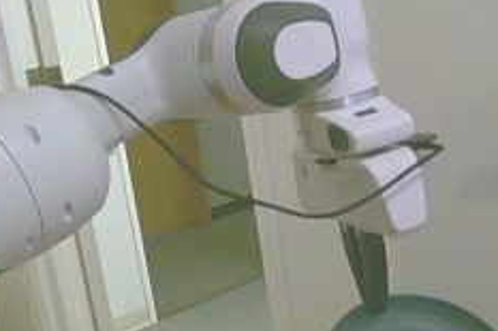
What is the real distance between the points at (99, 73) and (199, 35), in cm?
8.9
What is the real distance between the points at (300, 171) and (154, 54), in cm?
20.9
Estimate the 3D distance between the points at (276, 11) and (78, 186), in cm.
22.9
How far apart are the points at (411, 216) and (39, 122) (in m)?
0.331
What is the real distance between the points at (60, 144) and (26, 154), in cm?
2.5
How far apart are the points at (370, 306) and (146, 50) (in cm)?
32.7
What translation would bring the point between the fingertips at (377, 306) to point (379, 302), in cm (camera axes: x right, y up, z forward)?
0.1, 0.5, -1.1
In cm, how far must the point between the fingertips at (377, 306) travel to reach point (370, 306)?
1.3
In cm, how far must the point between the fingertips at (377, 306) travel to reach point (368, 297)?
1.8
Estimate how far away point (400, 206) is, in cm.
72.0
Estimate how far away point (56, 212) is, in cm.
53.3
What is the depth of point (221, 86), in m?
0.683
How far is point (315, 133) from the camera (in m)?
0.753
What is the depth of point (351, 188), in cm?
77.5
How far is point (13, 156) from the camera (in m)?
0.513
